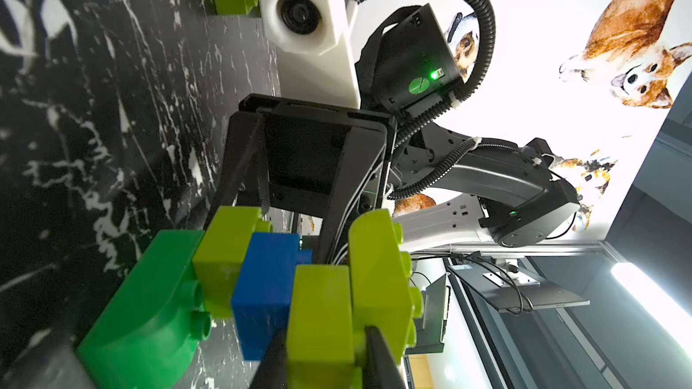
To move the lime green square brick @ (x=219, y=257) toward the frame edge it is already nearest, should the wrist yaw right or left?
right

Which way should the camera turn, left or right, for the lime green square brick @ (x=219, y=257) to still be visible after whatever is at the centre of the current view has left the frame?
left

